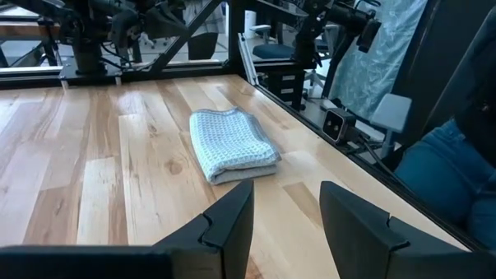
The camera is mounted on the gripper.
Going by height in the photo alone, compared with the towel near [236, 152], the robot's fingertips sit lower.
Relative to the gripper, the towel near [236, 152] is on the left.
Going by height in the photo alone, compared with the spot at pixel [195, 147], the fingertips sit lower.
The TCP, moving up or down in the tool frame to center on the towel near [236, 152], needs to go 2.8 in down.
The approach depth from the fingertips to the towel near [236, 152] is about 9.7 in.
